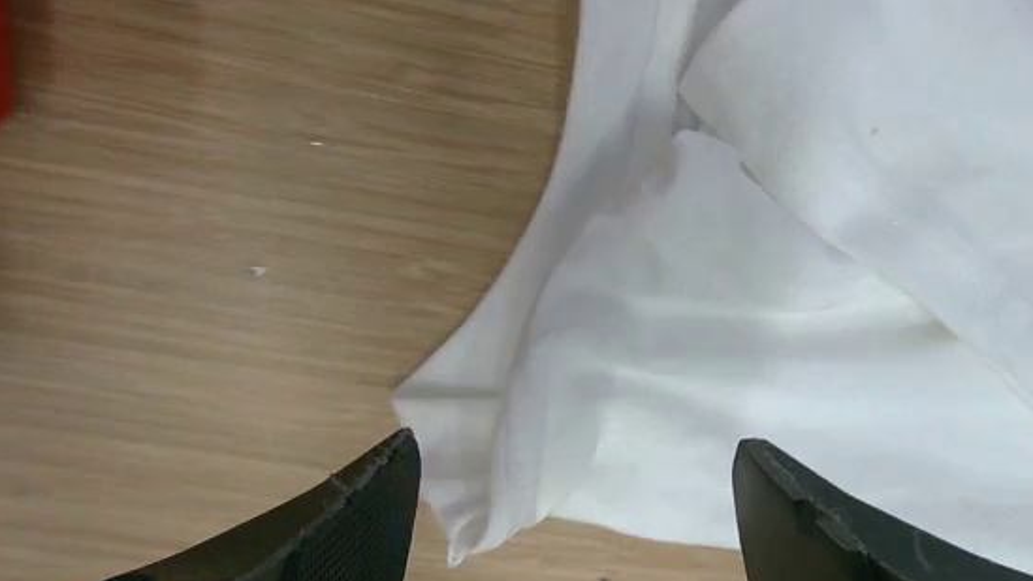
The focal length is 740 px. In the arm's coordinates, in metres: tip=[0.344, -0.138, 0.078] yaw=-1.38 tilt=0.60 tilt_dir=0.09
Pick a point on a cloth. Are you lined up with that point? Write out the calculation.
Cloth: pixel (685, 305)
Going straight down, the gripper lands at: (568, 363)
Offset right in the image ≈ 0.033 m
Offset up in the image ≈ 0.017 m
Image right, in the arm's axes = (cos(yaw), sin(yaw)) = (cos(-1.38), sin(-1.38)) = (0.190, -0.982)
Image up, in the arm's axes = (-sin(yaw), cos(yaw)) = (0.982, 0.190)
Move = offset right * image right + offset up * image up = 0.033 * (0.190, -0.982) + 0.017 * (0.982, 0.190) = (0.023, -0.029) m
New position = tip + move = (0.344, -0.138) + (0.023, -0.029) = (0.367, -0.167) m
Length of the move = sqrt(0.023^2 + (-0.029)^2) = 0.037 m
Lined up (within 0.02 m)? 0.037 >= 0.02, so no
